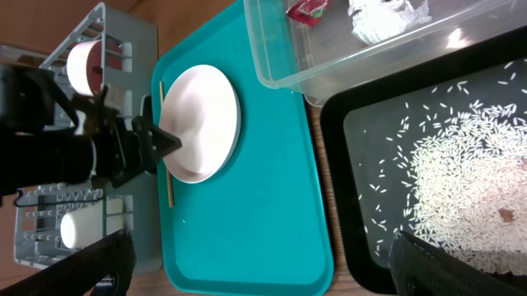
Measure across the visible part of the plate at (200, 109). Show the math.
Real size ≈ 19.1 cm
Edge pixels: (197, 182), (201, 65)
Size in the image = √((201 - 197)² + (182 - 65)²) = 117 px
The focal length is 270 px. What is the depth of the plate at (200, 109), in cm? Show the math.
Distance from the camera = focal length × real size / size in the image = 270 × 19.1 / 117 = 44.1 cm
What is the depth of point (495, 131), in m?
0.22
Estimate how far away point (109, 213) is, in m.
0.43
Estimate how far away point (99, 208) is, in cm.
44.8
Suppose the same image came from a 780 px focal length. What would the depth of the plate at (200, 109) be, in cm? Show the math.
Distance from the camera = focal length × real size / size in the image = 780 × 19.1 / 117 = 127.3 cm
